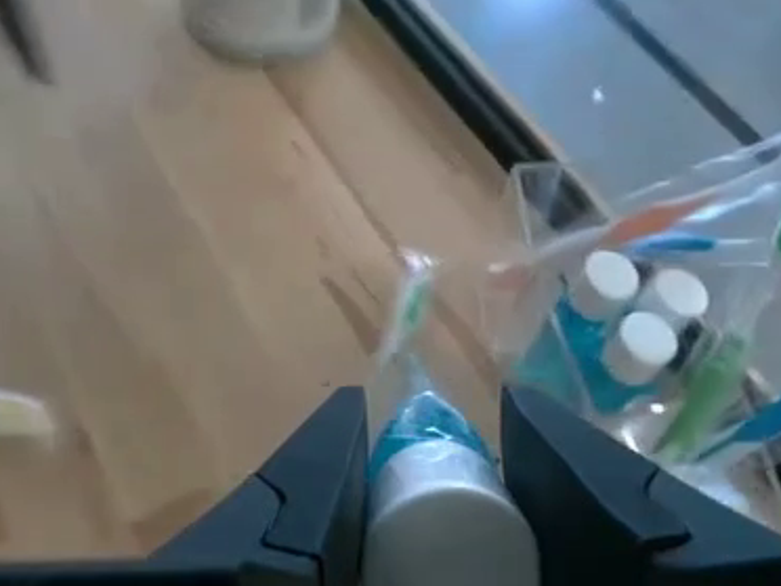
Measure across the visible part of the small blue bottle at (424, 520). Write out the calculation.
Actual size ~ 1.9 cm
Opposite edges: (368, 520), (525, 520)
Apparent size = 525 - 368 = 157 px
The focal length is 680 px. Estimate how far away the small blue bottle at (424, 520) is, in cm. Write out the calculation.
Distance = focal length * actual size / apparent size = 680 * 1.9 / 157 = 8.2 cm
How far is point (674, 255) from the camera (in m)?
0.279
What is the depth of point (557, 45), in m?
1.818
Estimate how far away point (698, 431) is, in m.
0.257
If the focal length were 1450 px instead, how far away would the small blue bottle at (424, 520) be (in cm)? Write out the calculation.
Distance = focal length * actual size / apparent size = 1450 * 1.9 / 157 = 17.5 cm
